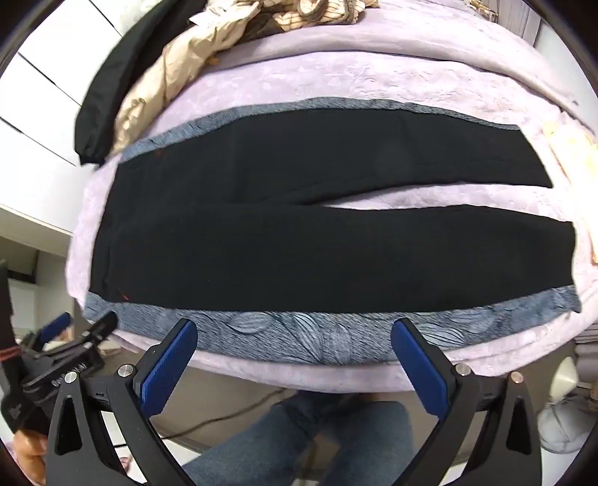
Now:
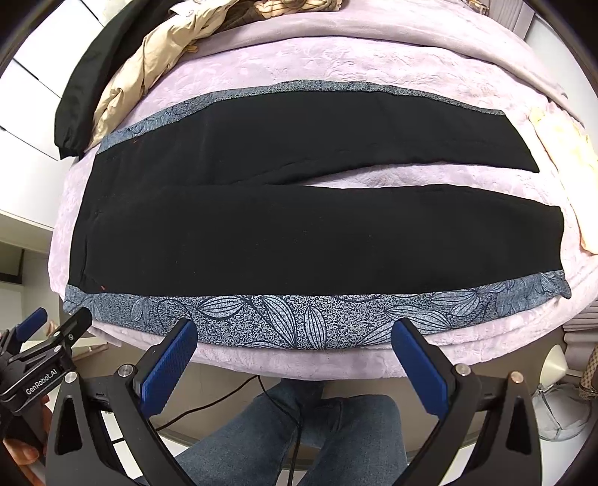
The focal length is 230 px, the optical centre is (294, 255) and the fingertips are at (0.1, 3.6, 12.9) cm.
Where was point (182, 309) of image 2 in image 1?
[210, 323]
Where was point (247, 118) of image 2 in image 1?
[273, 136]
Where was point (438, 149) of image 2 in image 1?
[457, 169]
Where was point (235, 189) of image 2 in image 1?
[263, 208]
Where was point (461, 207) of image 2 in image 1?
[478, 227]
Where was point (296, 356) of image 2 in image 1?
[321, 370]
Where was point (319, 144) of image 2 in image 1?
[345, 165]
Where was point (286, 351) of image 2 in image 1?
[311, 366]
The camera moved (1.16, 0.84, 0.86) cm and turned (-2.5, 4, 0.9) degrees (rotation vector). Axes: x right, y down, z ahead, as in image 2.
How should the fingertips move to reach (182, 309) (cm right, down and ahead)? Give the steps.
Same point in image 1: (210, 323)
Lens distortion: too large to triangulate
Estimated depth ≈ 21.0 cm
Right of the camera ≈ -11.3 cm
Down from the camera ≈ 5.5 cm
From the fingertips = (right, down, depth) - fingertips = (-11.3, 5.5, 21.0) - (0.1, 3.6, 12.9) = (-11.4, 1.9, 8.1) cm
Is that point where the fingertips would close? no
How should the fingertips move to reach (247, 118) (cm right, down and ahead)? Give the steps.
Same point in image 1: (273, 136)
Lens distortion: too large to triangulate
Estimated depth ≈ 25.0 cm
Right of the camera ≈ -5.9 cm
Down from the camera ≈ -17.3 cm
From the fingertips = (right, down, depth) - fingertips = (-5.9, -17.3, 25.0) - (0.1, 3.6, 12.9) = (-6.0, -20.9, 12.1) cm
Is that point where the fingertips would close? no
